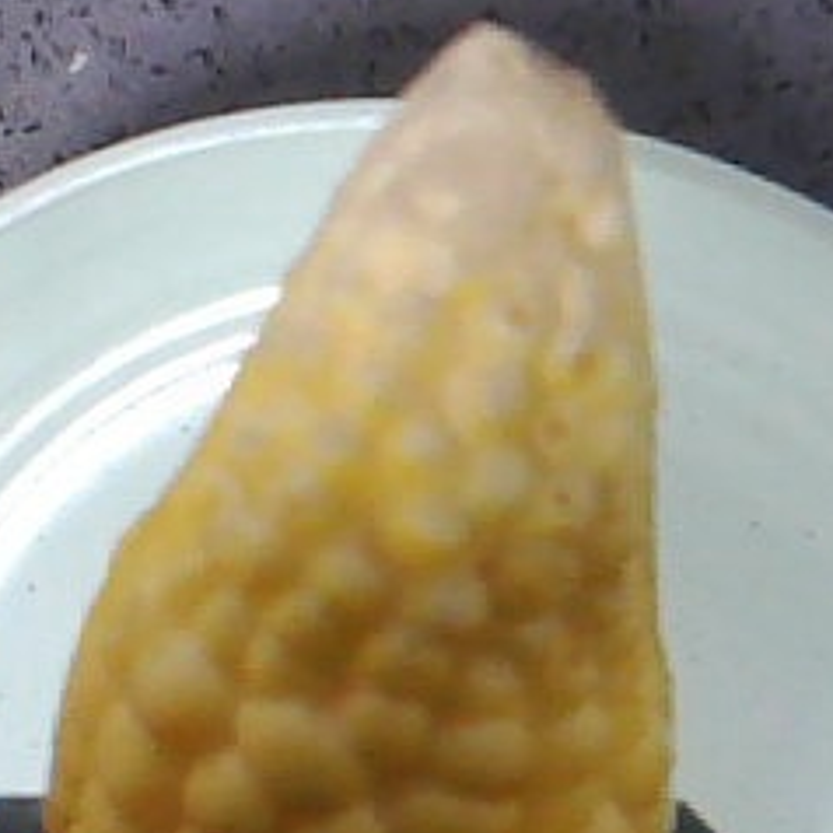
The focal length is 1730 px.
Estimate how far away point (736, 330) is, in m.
0.18
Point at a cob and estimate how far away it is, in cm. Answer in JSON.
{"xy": [365, 775], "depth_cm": 9.3}
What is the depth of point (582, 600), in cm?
9.4
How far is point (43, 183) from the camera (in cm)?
19.4
